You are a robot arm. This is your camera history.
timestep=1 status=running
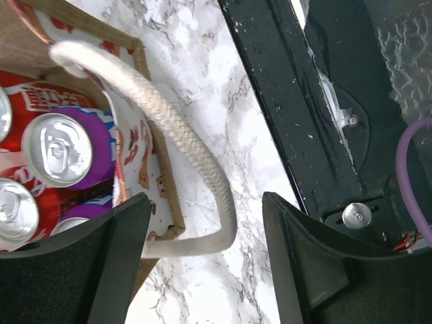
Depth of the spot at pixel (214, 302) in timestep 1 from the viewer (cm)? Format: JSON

{"result_cm": 32.0}

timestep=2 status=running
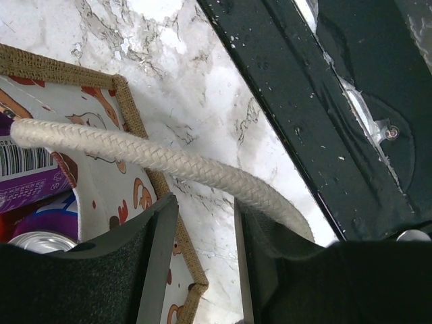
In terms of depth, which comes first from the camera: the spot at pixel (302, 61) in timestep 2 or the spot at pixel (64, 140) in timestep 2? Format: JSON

{"result": "spot at pixel (64, 140) in timestep 2"}

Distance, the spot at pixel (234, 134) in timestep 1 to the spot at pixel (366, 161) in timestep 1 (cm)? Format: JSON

{"result_cm": 14.1}

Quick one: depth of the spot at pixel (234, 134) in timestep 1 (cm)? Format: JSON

{"result_cm": 28.8}

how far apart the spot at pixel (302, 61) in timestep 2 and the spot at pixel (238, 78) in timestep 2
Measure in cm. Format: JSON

{"result_cm": 5.5}

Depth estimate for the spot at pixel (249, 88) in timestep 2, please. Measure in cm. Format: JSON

{"result_cm": 23.0}

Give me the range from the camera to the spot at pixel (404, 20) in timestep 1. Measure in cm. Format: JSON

{"result_cm": 25.2}

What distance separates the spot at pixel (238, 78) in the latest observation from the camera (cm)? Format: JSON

{"result_cm": 22.8}

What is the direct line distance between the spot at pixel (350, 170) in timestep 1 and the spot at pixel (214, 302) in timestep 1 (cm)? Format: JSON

{"result_cm": 22.0}

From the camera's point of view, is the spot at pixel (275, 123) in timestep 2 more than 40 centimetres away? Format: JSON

{"result": false}

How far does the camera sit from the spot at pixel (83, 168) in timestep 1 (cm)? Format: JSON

{"result_cm": 18.9}

